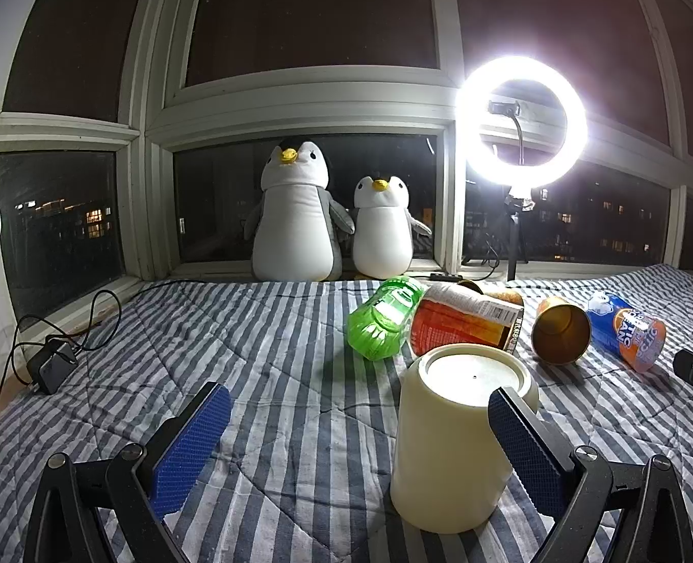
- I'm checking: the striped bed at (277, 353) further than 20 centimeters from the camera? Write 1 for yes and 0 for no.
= 1
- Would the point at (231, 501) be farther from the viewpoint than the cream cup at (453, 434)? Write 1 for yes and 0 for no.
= 1
